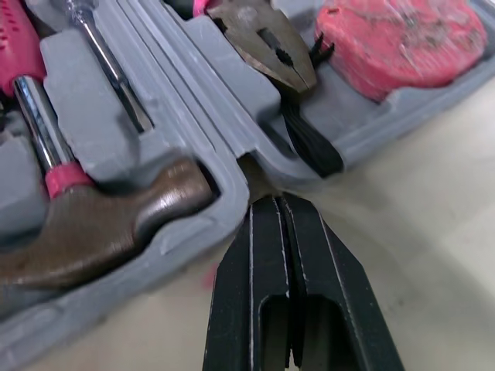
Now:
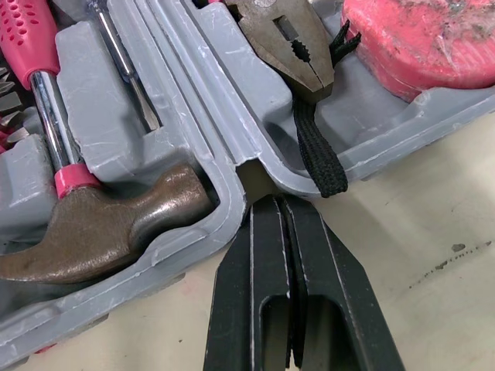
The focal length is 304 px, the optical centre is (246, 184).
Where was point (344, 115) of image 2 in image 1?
[326, 114]
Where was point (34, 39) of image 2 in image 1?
[16, 45]
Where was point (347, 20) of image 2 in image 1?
[321, 33]
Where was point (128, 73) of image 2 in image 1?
[117, 79]
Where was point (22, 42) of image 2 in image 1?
[3, 47]
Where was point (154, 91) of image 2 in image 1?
[148, 94]
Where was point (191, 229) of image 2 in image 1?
[198, 218]
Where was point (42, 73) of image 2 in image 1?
[26, 77]
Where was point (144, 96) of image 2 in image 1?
[135, 100]
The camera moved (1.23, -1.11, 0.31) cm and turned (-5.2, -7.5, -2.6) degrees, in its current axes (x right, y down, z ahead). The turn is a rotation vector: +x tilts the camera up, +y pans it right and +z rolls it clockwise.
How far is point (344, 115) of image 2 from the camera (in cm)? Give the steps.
Same point in image 1: (326, 114)
Lens distortion: small
With the camera's turn undone = (326, 114) rotated by (5.2, 7.5, 2.6) degrees = (377, 85)
Shift in x = 377 - 344 = 33 px
Pixels from centre = 377 - 246 = 131 px
Depth = (focal length * move right - pixels from centre * move ahead) / shift = (304 * 1.23 - 131 * 0.31) / 33 = (373.92 - 40.61) / 33 = 333.31 / 33 = 10.1 cm
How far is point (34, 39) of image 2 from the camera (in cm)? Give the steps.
Same point in image 1: (16, 45)
Lens distortion: small
With the camera's turn undone = (16, 45) rotated by (5.2, 7.5, 2.6) degrees = (71, 14)
Shift in x = 71 - 34 = 37 px
Pixels from centre = 71 - 246 = -175 px
Depth = (focal length * move right - pixels from centre * move ahead) / shift = (304 * 1.23 - (-175) * 0.31) / 37 = (373.92 - (-54.25)) / 37 = 428.17 / 37 = 11.6 cm
